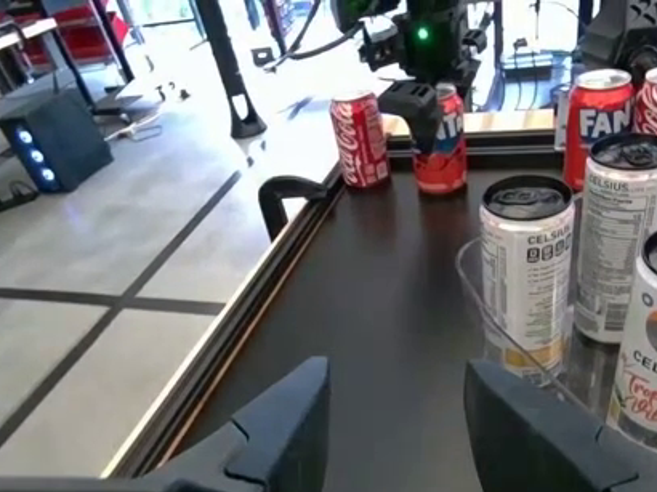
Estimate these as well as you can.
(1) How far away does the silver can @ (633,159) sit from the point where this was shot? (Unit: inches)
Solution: Maybe 13.2 inches.
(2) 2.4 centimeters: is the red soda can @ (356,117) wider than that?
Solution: yes
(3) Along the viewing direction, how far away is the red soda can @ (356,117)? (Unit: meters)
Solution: Roughly 0.652 meters.
